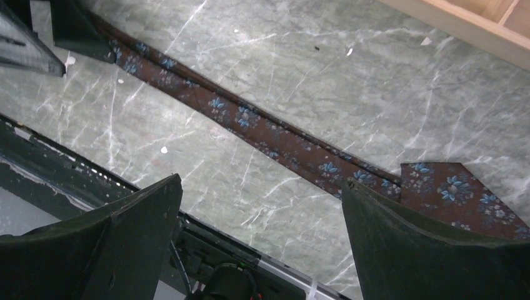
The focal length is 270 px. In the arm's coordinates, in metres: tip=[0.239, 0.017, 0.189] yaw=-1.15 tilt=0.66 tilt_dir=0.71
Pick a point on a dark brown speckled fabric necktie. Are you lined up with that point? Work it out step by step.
Dark brown speckled fabric necktie: at (437, 189)
Where the gripper would land if lowered straight down: (299, 129)
Offset right in the image ≈ 0.154 m
Offset up in the image ≈ -0.061 m
Image right, in the arm's axes = (cos(yaw), sin(yaw)) = (cos(-1.15), sin(-1.15)) = (0.408, -0.913)
Image up, in the arm's axes = (-sin(yaw), cos(yaw)) = (0.913, 0.408)
Move = offset right · image right + offset up · image up = 0.154 · (0.408, -0.913) + (-0.061) · (0.913, 0.408) = (0.007, -0.165) m
Target = tip + move = (0.239, 0.017) + (0.007, -0.165) = (0.246, -0.148) m
Length of the move = √(0.007² + (-0.165)²) = 0.165 m
Lined up (within 0.02 m)? 0.165 ≥ 0.02, so no
